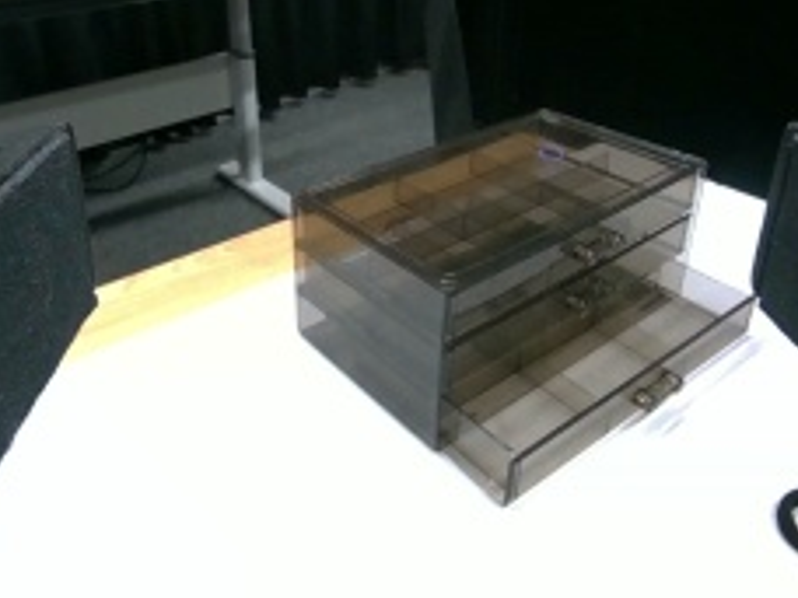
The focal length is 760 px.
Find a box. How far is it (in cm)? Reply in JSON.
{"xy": [505, 260], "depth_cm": 38.1}
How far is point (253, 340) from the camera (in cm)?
49.3
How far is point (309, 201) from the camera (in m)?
0.44
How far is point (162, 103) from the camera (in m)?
1.97
